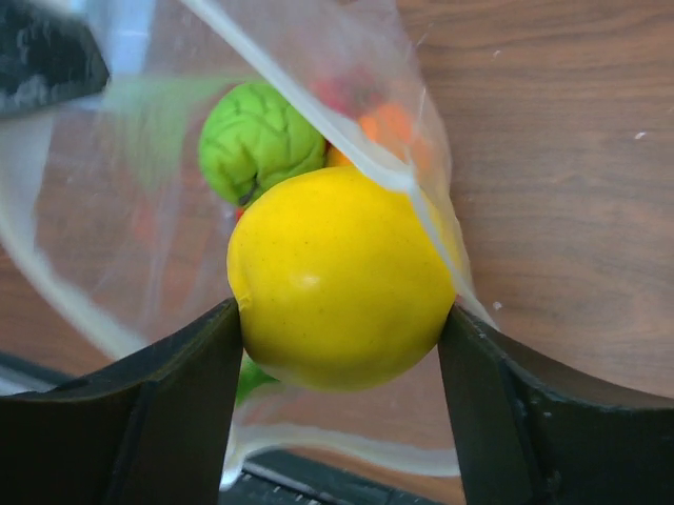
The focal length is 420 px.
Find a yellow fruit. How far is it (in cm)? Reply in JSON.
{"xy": [340, 281], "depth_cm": 11.6}
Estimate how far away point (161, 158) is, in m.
0.388
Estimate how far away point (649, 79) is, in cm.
25.0
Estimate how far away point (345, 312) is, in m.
0.118
